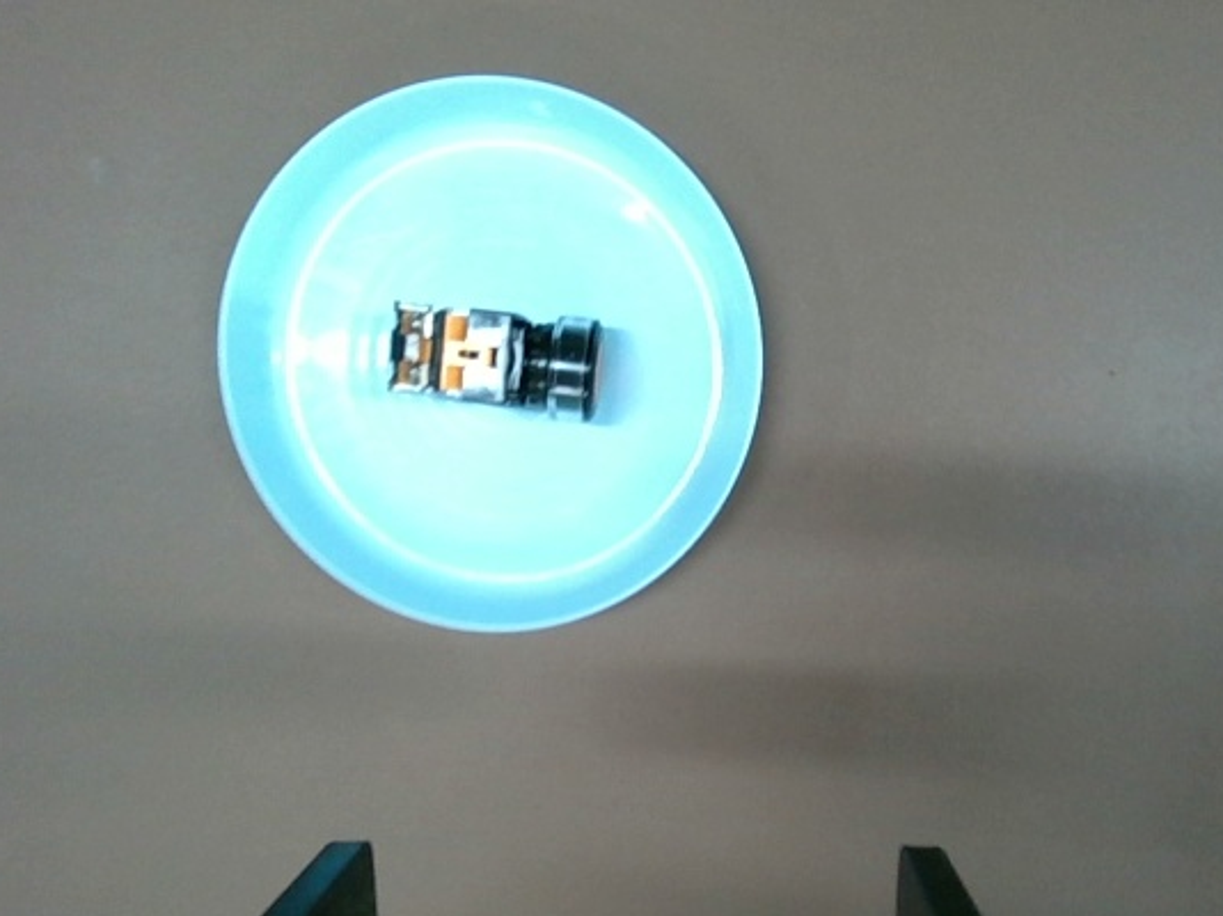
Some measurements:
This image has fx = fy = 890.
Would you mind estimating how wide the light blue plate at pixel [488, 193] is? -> roughly 18.4 cm
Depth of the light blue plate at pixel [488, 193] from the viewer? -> 30.6 cm, roughly.
